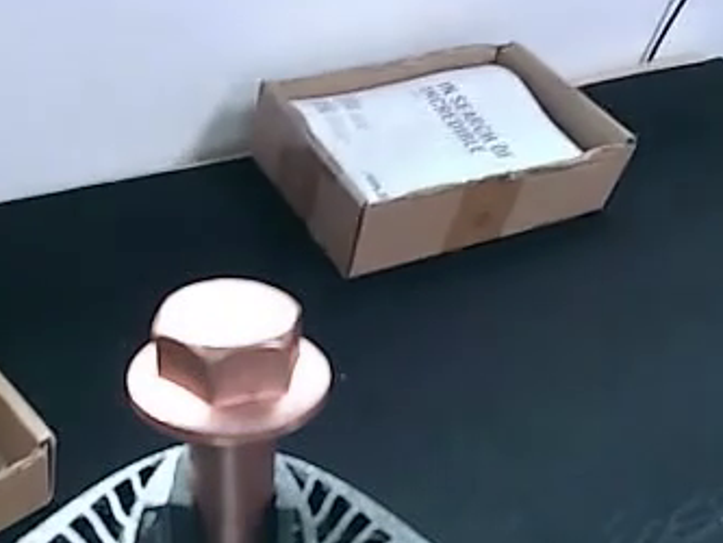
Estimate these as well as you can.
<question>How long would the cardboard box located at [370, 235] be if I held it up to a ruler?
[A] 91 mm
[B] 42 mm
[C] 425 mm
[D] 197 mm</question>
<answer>D</answer>
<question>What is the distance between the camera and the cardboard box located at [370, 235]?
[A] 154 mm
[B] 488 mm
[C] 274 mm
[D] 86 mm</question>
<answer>B</answer>
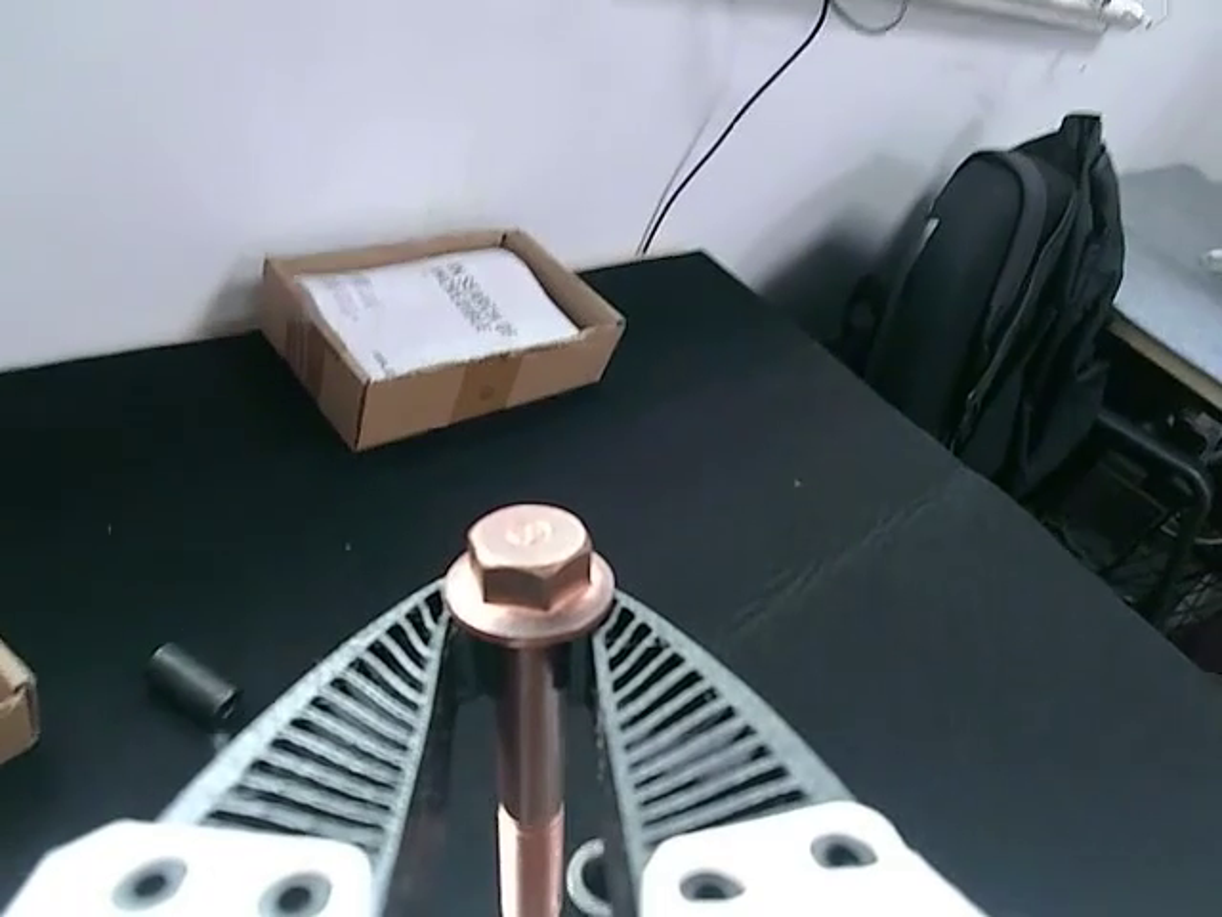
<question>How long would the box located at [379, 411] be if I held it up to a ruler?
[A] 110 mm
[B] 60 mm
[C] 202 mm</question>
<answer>C</answer>
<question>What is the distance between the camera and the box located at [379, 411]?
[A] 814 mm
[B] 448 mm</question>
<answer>B</answer>
